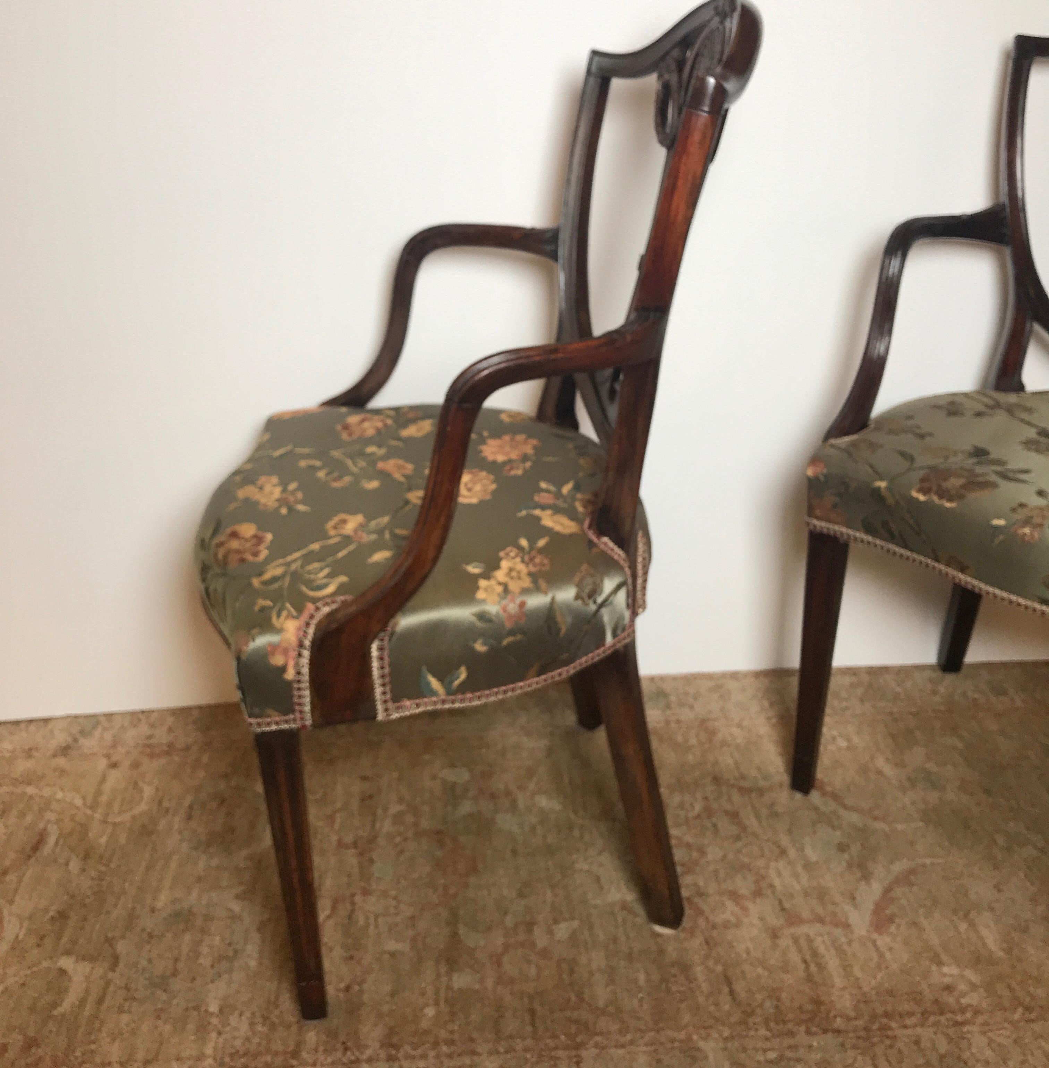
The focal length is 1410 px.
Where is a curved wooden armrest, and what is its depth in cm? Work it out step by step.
Pixel: (445, 491)
Edges: (314, 687), (641, 312)
Span in pixels = √((641 - 314)² + (687 - 312)²) = 498 px
Real span ≈ 51.5 cm
Depth = focal length × real span / span in pixels = 1410 × 51.5 / 498 = 145.8 cm
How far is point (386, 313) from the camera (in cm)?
197.6
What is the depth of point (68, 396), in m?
1.986
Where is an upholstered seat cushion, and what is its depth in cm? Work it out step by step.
Pixel: (363, 524)
Edges: (197, 553), (642, 563)
Span in pixels = √((642 - 197)² + (563 - 553)²) = 445 px
Real span ≈ 49.5 cm
Depth = focal length × real span / span in pixels = 1410 × 49.5 / 445 = 156.8 cm
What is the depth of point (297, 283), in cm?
194.2
